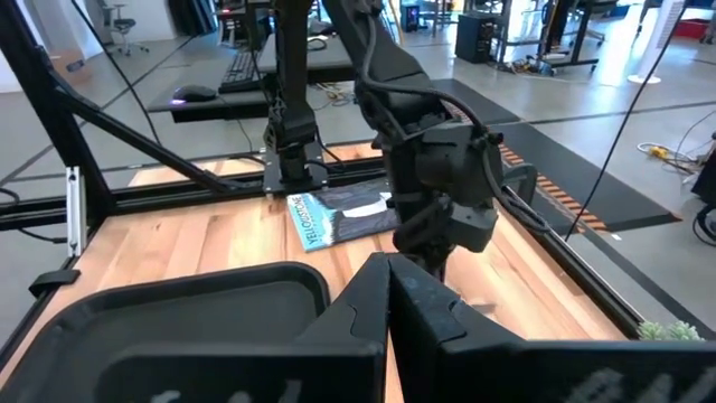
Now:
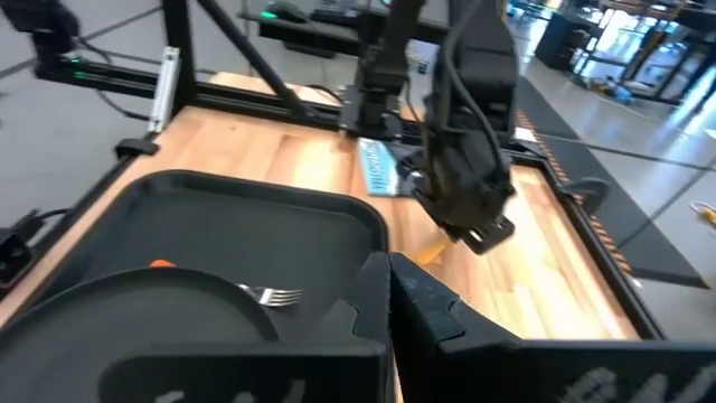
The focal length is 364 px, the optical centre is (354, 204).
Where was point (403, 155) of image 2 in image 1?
[333, 199]
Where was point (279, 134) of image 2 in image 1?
[206, 218]
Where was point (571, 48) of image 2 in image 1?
[486, 41]
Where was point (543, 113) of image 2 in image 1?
[481, 106]
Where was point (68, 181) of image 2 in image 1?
hidden
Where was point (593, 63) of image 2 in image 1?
[510, 48]
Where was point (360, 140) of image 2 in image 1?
[288, 198]
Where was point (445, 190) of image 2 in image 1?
moved
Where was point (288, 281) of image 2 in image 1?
hidden
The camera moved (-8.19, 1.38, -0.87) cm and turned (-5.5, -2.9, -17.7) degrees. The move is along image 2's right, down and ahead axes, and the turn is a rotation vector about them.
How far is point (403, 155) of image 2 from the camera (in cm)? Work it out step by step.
Match in image 1: (333, 199)
Lens distortion: small
With the camera's turn undone = (333, 199) rotated by (5.5, 2.9, 17.7) degrees = (359, 161)
Disparity in x = 359 − 403 = -44 px
Pixels from centre = 359 − 354 = 5 px
Depth = (focal length × move right − pixels from centre × move ahead) / disparity = (364 × (-8.19) − 5 × (-0.87)) / (-44) = (-2981.16 − (-4.35)) / (-44) = -2976.81 / (-44) = 67.7 cm
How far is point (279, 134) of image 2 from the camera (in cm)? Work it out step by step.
Match in image 1: (206, 218)
Lens distortion: small
With the camera's turn undone = (206, 218) rotated by (5.5, 2.9, 17.7) degrees = (234, 141)
Disparity in x = 234 − 279 = -45 px
Pixels from centre = 234 − 354 = -120 px
Depth = (focal length × move right − pixels from centre × move ahead) / disparity = (364 × (-8.19) − (-120) × (-0.87)) / (-45) = (-2981.16 − 104.4) / (-45) = -3085.56 / (-45) = 68.6 cm
